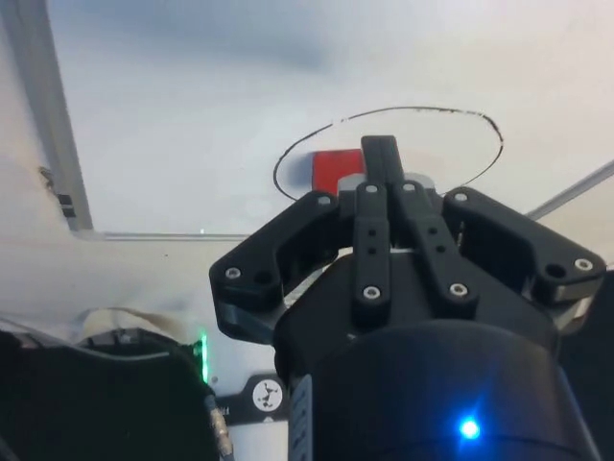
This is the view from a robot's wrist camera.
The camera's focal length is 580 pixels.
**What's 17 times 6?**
102

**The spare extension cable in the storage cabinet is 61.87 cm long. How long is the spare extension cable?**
61.87 cm

**The spot at pixel [32, 273] to the circle at [422, 109], how far? (Unit: millimeters) Format: JSON**
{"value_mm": 450}

**Could you check if the circle at [422, 109] is closer to the camera than 100 millimeters? Format: JSON**
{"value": false}

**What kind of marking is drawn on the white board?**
a thin dark hand-drawn oval

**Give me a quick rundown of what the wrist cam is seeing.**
A black robotic gripper reaches over a white board with a dark oval drawn on it. A red block sits inside the oval, partly hidden by the gripper's fingertips. A blue light glows on the gripper body, and there's a green light and some cabling at the lower left.

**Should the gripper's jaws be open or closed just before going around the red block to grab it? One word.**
Open

